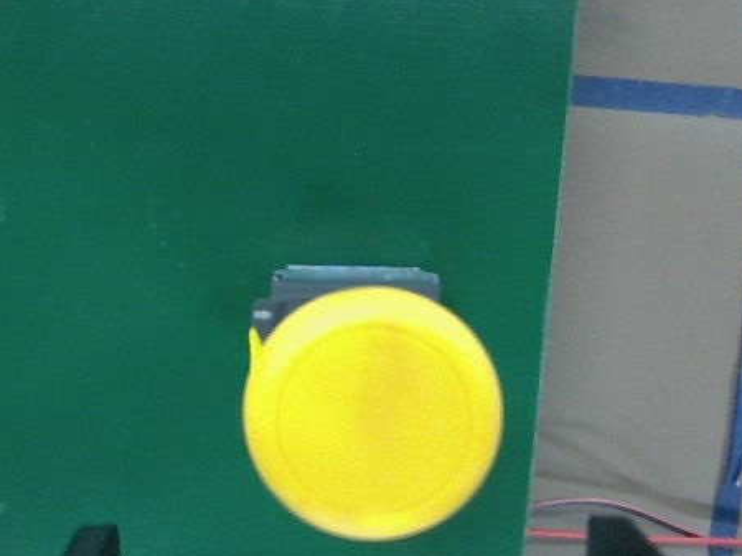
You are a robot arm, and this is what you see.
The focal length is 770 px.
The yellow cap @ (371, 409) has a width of 2 inches.
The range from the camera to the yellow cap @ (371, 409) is 5 inches.
